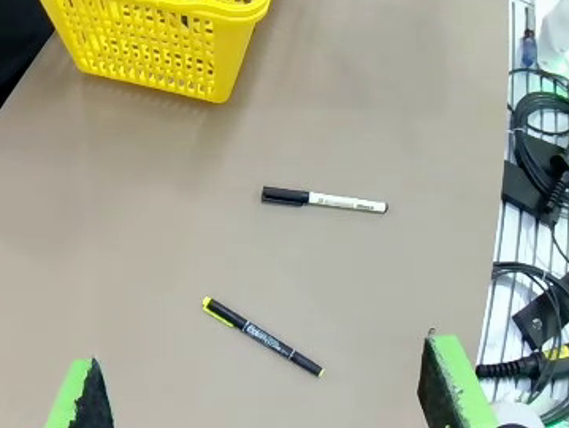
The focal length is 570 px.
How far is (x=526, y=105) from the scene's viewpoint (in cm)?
91.2

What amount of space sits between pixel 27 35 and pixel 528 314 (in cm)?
83.0

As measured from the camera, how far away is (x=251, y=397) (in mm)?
521

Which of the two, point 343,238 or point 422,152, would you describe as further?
point 422,152

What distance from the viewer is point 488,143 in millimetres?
689

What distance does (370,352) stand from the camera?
0.554 m

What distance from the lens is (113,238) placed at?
0.569m

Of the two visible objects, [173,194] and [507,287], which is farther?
[507,287]

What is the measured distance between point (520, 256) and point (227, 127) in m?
0.467

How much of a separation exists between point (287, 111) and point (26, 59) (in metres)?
0.436

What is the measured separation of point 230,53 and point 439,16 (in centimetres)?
37.8

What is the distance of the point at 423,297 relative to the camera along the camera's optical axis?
587mm

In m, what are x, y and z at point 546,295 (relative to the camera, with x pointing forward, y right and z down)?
(0.753, 0.372, 0.117)

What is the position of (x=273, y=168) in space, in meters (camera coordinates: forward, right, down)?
(0.630, -0.012, -0.050)

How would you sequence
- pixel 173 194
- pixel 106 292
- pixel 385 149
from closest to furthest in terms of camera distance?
pixel 106 292 → pixel 173 194 → pixel 385 149

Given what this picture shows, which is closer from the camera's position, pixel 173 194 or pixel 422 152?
pixel 173 194

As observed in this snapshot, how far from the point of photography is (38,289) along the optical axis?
1.755 feet

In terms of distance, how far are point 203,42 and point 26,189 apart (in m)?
0.251

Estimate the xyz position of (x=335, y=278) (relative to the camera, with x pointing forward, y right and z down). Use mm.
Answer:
(584, 52, 66)

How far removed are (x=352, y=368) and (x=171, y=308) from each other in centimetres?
18.6

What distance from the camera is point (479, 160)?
67.4 cm

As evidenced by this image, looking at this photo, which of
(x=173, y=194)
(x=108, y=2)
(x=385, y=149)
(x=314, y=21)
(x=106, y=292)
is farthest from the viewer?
(x=314, y=21)

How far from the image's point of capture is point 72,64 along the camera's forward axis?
0.658 m
